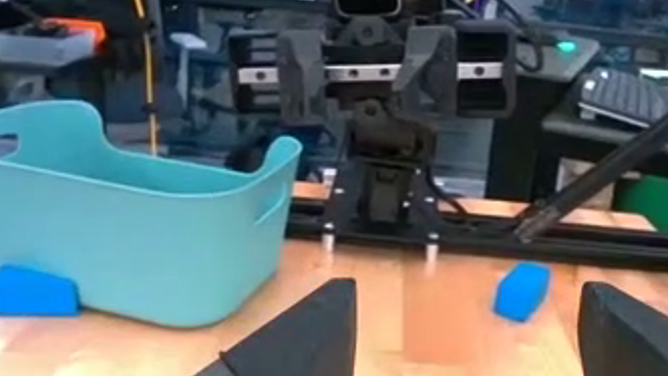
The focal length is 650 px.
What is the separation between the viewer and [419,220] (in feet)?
2.256

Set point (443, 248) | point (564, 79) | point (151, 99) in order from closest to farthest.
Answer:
point (443, 248) < point (564, 79) < point (151, 99)

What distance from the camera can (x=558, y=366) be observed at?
49.0cm

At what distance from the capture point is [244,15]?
3.391m

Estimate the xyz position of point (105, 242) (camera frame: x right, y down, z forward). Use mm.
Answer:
(-162, 40, 490)

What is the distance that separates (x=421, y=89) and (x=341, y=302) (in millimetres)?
360

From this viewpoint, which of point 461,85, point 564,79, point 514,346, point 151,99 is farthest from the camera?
point 151,99

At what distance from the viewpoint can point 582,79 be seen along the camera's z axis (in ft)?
3.581

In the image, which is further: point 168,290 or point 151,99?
point 151,99

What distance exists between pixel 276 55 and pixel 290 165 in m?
0.117

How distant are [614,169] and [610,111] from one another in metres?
0.390

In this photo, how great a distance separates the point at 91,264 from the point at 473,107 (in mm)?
303

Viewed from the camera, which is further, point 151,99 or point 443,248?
point 151,99

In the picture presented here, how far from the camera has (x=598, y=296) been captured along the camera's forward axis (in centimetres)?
9.3

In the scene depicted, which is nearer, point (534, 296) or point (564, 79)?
point (534, 296)

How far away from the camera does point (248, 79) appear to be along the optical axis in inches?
18.28

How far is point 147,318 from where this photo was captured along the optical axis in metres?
0.507

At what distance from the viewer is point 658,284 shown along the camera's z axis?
0.626 m

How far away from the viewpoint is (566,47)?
1238 millimetres

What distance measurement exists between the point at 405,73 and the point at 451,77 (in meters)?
0.032

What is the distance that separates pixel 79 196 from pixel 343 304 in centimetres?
42.6

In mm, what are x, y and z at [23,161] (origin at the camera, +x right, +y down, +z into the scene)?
(-274, -23, 614)

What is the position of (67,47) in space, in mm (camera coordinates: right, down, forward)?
(-710, -379, 1850)
